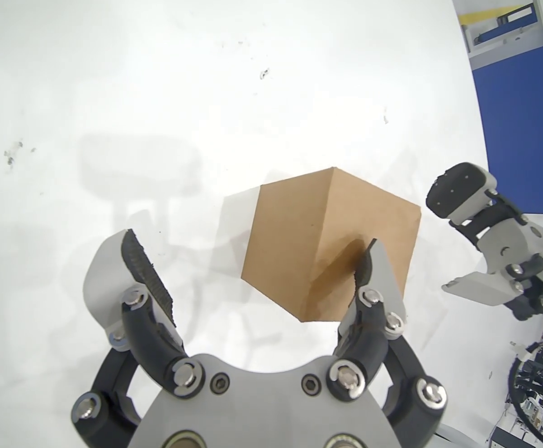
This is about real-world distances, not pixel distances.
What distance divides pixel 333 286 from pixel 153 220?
0.398 feet

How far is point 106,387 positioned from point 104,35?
0.186m

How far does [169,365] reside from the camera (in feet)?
0.191

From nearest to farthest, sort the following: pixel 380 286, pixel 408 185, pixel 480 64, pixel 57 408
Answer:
pixel 380 286, pixel 57 408, pixel 408 185, pixel 480 64

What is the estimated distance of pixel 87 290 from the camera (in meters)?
0.072

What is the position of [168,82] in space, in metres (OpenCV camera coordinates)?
(-0.069, -0.095, 0.143)

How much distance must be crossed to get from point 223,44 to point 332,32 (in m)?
0.122

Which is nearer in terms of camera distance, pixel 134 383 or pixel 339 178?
pixel 339 178

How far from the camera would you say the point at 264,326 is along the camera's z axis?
189mm

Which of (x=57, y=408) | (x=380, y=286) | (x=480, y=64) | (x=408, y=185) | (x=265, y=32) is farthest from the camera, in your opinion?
(x=480, y=64)

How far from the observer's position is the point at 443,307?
373 mm

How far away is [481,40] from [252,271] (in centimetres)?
336.2

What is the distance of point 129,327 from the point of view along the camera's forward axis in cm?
6.4

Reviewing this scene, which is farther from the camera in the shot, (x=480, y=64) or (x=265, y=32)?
(x=480, y=64)

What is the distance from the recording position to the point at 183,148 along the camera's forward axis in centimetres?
15.0

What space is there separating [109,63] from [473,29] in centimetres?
335.6

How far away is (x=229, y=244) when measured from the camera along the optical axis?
0.555ft

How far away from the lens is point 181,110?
148 mm

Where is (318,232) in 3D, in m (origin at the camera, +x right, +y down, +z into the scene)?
(0.025, 0.004, 0.114)

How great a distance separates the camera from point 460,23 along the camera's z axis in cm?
185.0

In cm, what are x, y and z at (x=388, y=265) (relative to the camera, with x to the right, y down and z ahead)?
(5.6, 2.0, 10.4)

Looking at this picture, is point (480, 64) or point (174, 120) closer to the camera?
point (174, 120)

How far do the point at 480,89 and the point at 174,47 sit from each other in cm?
111.4
